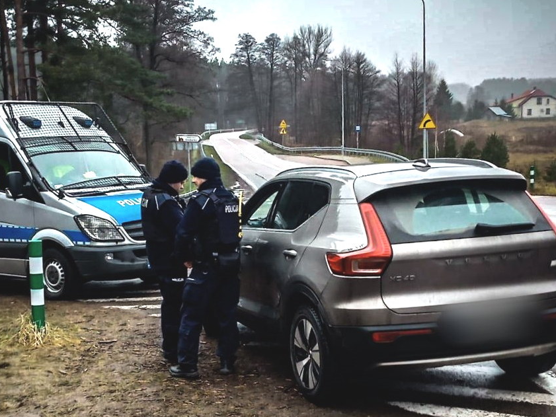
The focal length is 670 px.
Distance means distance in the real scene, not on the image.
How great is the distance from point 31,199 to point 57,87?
19.0m

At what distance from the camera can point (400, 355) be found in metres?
4.25

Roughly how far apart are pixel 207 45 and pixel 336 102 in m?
34.9

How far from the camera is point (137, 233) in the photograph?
8.62m

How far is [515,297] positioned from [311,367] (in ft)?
4.74

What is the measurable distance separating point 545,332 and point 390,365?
111 centimetres

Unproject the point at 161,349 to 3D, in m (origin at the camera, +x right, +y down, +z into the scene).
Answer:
(-1.08, 1.31, 6.22)

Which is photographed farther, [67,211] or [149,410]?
[67,211]

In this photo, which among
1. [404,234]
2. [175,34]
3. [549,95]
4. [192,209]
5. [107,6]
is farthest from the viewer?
[549,95]

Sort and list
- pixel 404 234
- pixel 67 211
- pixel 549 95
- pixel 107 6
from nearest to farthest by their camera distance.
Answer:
pixel 404 234, pixel 67 211, pixel 107 6, pixel 549 95

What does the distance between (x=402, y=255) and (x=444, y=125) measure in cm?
7008

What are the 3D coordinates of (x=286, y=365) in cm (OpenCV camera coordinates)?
(7, 134, 572)

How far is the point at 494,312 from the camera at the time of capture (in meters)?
4.34

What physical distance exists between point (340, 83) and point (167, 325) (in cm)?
7019

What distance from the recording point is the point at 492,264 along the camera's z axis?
437cm

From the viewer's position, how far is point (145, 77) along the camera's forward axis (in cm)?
3139

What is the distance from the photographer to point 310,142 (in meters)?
76.1

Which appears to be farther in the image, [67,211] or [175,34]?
[175,34]

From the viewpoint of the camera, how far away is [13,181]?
829 cm

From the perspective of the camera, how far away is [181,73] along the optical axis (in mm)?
43598

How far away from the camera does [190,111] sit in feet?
117

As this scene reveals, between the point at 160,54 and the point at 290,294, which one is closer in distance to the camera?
the point at 290,294

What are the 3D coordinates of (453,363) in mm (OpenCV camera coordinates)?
(1128, 997, 4364)
